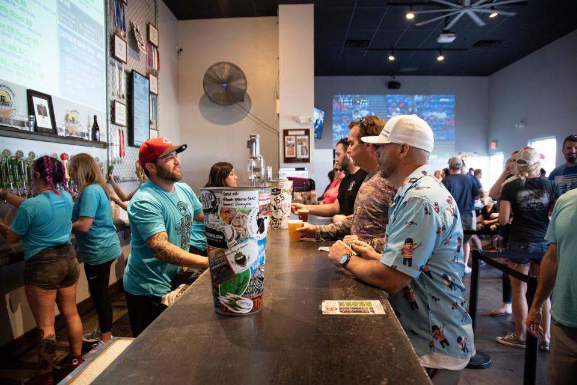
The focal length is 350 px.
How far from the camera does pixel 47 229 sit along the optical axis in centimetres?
255

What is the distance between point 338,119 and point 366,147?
9093 millimetres

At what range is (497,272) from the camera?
557cm

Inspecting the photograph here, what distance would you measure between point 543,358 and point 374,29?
21.1ft

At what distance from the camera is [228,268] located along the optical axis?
800 millimetres

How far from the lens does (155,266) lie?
1.85m

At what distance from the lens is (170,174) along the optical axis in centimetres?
200

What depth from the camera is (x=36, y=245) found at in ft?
8.29

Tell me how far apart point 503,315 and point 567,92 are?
6.50m

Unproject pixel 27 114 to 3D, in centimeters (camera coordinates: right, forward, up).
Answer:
(-214, 288, 64)

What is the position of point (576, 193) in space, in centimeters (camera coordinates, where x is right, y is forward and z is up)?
(133, 161, -1)

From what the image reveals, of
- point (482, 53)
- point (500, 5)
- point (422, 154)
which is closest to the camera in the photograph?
point (422, 154)

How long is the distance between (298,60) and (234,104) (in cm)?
144

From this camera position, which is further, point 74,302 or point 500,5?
point 500,5

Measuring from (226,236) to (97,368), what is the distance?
1.70ft

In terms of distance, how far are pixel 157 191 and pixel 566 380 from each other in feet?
7.12

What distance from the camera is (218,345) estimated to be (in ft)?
2.31

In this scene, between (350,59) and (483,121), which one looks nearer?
(350,59)

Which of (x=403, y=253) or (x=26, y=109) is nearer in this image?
(x=403, y=253)

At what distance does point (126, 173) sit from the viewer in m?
4.64

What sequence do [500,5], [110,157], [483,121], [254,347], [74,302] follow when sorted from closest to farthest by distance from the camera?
[254,347] < [74,302] < [110,157] < [500,5] < [483,121]

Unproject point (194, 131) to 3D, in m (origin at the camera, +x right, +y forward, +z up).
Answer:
(-1.75, 6.51, 1.14)

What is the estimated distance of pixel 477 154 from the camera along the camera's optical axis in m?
10.9
